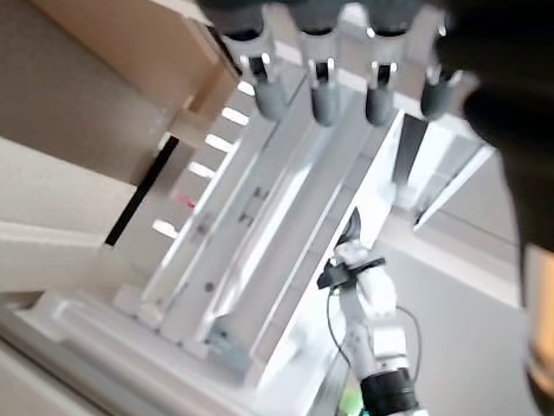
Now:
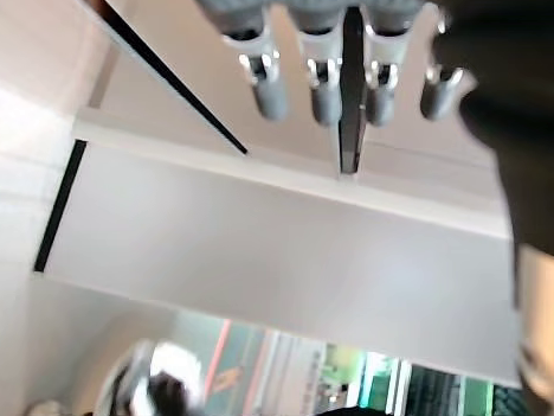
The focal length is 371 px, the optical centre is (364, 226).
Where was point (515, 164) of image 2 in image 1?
on the gripper
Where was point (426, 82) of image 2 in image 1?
on the gripper
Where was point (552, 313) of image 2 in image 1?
on the gripper
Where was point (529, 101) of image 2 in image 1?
on the gripper
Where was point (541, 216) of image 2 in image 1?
on the gripper
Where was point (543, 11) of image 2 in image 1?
on the gripper
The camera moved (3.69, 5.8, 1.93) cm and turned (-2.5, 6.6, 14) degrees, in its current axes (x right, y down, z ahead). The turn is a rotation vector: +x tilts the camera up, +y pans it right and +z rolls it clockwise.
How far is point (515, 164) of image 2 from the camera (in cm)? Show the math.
Same point in image 1: it moves with the camera, so can't triangulate
Estimated depth ~ 6.8 cm
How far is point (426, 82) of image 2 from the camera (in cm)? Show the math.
Same point in image 1: it moves with the camera, so can't triangulate
Estimated depth ~ 15.8 cm
